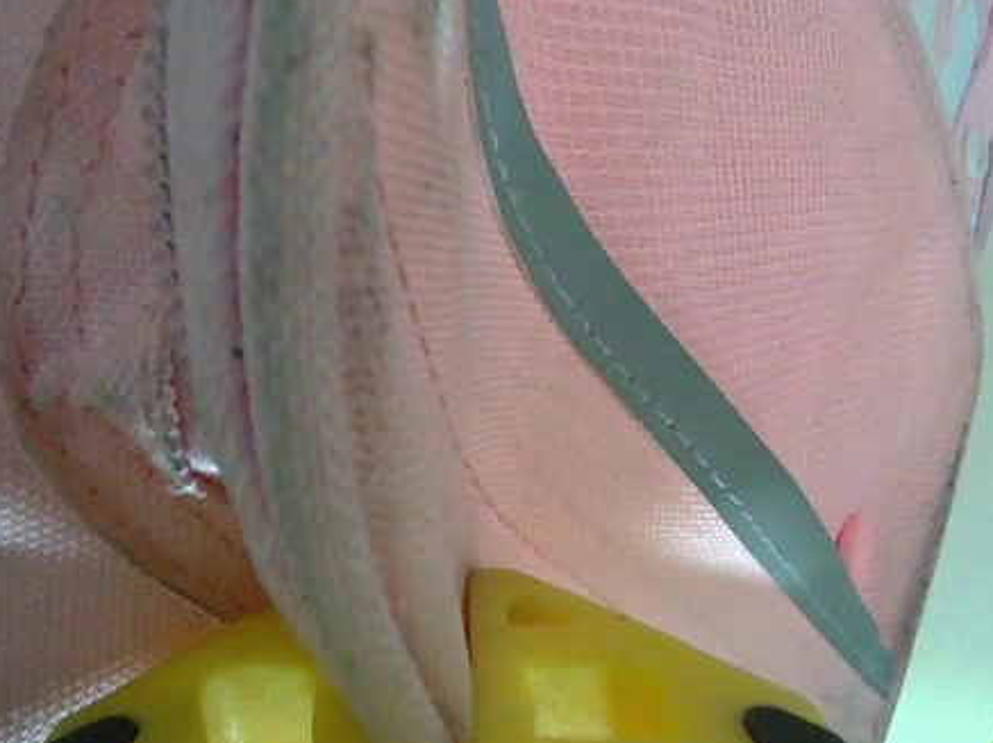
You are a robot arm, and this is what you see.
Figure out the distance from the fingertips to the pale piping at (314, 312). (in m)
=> Looks like 0.042 m.
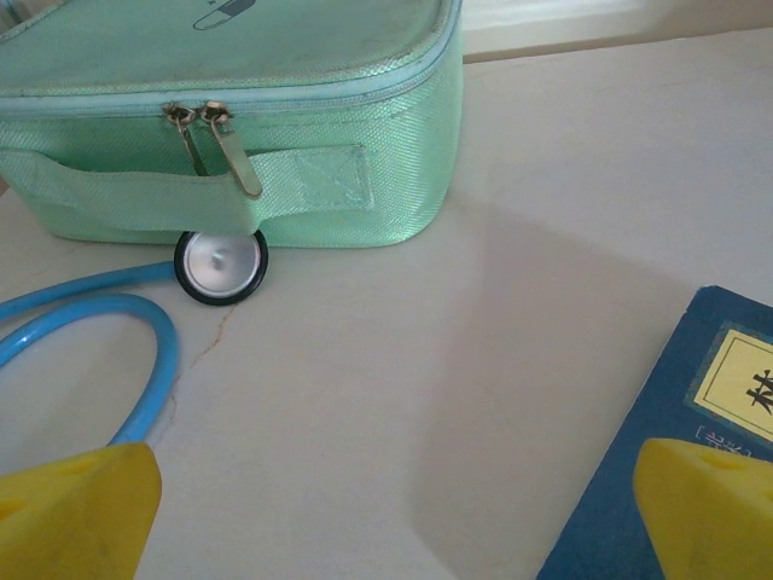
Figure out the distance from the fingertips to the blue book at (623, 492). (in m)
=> Looks like 0.087 m.
